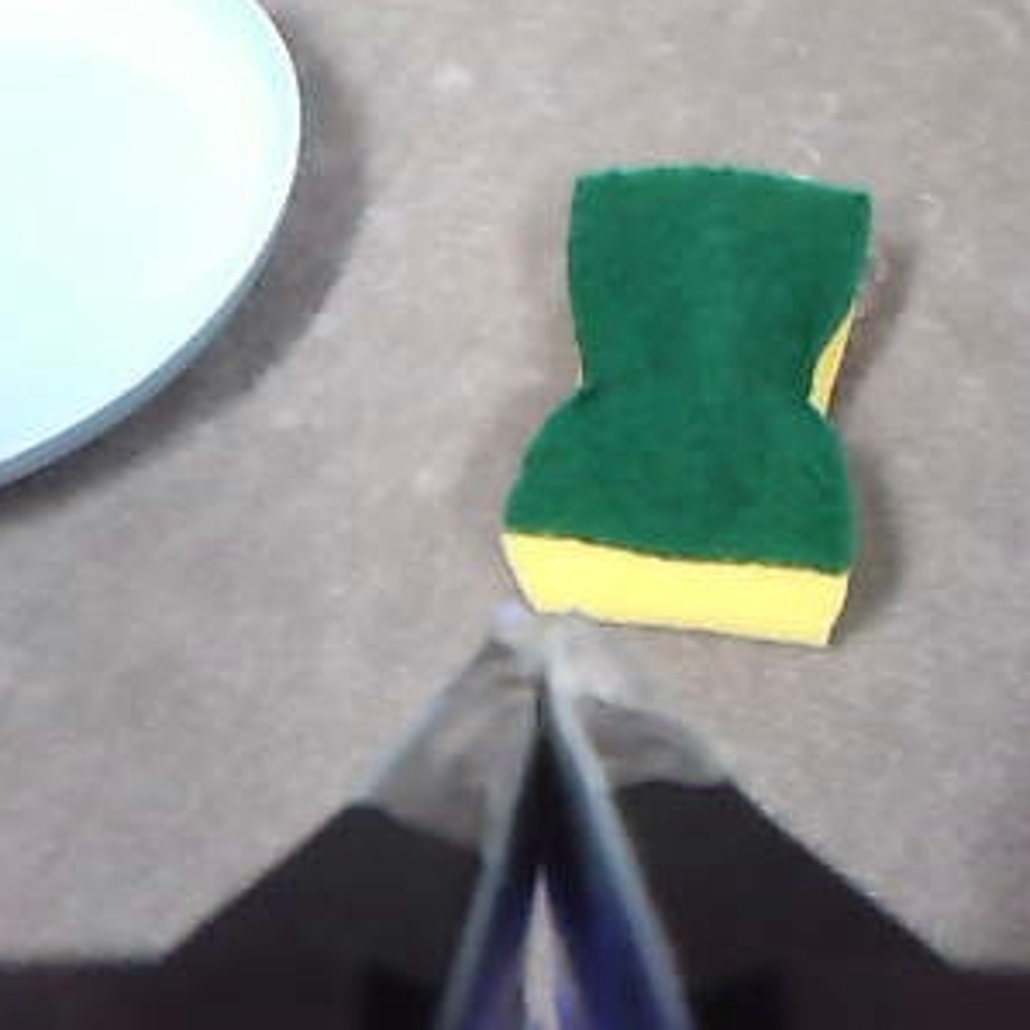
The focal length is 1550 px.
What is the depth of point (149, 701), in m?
0.317
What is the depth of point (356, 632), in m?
0.323
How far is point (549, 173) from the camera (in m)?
0.399
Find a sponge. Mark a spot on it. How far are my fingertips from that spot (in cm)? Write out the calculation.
Where the fingertips would meet: at (542, 663), depth: about 13.4 cm
Sponge: at (680, 497), depth: about 29.5 cm
Forward = object depth - fingertip depth = 29.5 - 13.4 = 16.1 cm
Right of the fingertips: about 2.6 cm
Down from the fingertips: about 0.0 cm
Distance = sqrt(forward^2 + right^2 + down^2) = sqrt(16.1^2 + 2.6^2 + 0.0^2) = 16.3 cm
